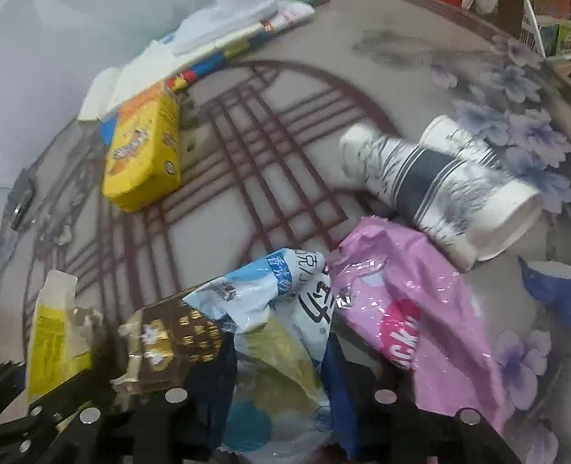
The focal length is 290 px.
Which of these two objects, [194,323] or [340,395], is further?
[194,323]

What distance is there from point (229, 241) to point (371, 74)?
0.582ft

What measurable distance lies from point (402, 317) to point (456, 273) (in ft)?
0.097

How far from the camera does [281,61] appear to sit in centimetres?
25.8

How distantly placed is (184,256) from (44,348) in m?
0.109

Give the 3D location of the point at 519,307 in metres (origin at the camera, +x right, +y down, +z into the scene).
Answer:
(0.119, 0.033, 0.108)

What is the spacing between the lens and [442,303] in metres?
0.099

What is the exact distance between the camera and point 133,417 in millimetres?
62

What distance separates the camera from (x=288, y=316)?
10.3 cm

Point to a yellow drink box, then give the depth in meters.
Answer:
[144,156], 0.194 meters

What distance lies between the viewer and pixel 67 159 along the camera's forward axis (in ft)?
1.169

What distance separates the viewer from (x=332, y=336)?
10.8cm

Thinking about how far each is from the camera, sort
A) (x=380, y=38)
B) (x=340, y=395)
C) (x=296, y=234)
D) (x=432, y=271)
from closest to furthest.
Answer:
(x=340, y=395), (x=432, y=271), (x=296, y=234), (x=380, y=38)

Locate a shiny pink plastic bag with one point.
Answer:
[415, 311]

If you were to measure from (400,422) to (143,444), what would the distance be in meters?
0.065

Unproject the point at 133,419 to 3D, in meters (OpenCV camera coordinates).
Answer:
(-0.044, 0.052, 0.062)

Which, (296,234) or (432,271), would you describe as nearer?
(432,271)

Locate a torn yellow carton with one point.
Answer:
[52, 330]

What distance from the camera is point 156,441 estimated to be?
50 millimetres

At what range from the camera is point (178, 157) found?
0.724ft
